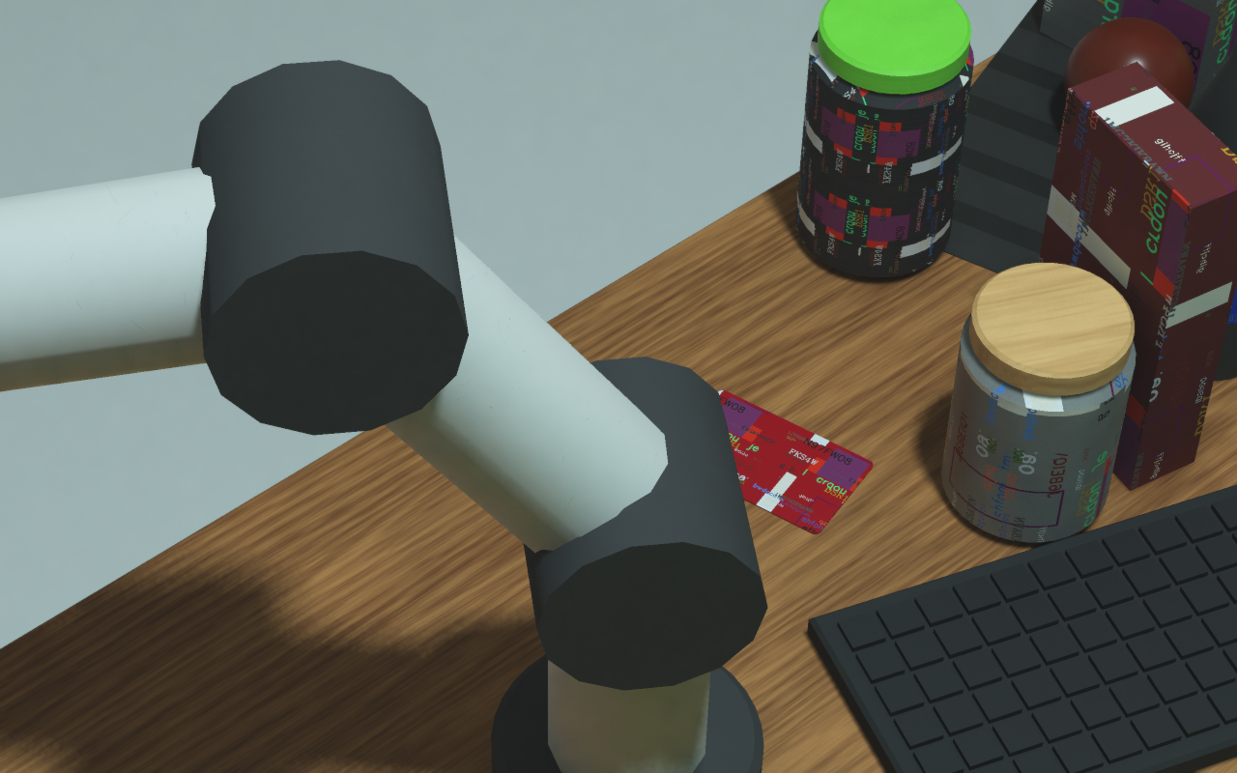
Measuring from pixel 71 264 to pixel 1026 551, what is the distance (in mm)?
518

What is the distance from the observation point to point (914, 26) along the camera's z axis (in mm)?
1407

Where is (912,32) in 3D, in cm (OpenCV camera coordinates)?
(13.9, -16.8, 140.4)

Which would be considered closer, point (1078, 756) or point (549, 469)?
point (549, 469)

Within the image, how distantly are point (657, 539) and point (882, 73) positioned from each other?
0.378 metres

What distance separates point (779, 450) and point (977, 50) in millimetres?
1506

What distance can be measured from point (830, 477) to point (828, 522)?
2.7cm

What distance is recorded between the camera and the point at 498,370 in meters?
1.038

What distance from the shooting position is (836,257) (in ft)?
4.839

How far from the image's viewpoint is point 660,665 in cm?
113.6

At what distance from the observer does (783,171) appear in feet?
8.925

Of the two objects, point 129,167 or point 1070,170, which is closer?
point 1070,170

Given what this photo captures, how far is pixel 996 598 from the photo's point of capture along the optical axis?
1.323 metres

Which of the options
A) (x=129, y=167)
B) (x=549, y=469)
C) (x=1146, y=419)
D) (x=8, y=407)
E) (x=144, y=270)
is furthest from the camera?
(x=129, y=167)

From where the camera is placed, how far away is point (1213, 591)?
52.29 inches

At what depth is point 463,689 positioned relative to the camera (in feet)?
4.280

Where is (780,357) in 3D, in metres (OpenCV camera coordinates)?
(0.079, -0.014, 1.447)
